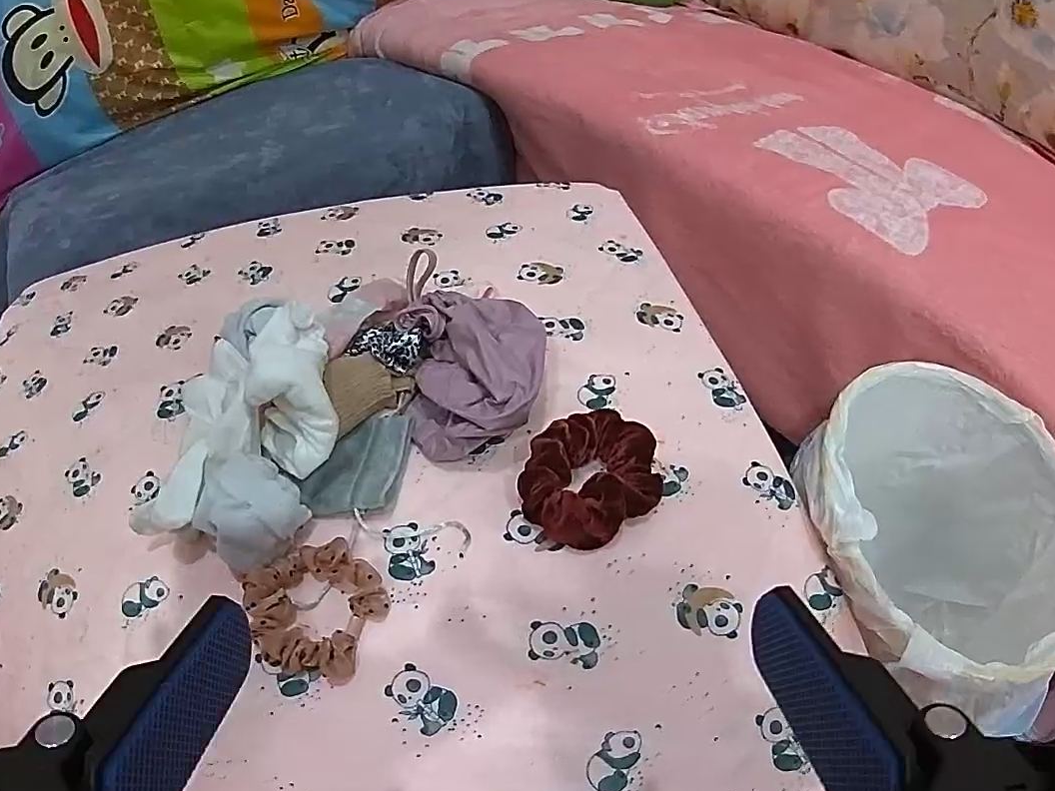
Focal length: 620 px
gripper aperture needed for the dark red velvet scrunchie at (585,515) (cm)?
7.5
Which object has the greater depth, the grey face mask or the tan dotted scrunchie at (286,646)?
grey face mask
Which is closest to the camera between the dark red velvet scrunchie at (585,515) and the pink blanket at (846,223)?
dark red velvet scrunchie
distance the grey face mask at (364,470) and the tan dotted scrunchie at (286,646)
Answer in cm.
11.0
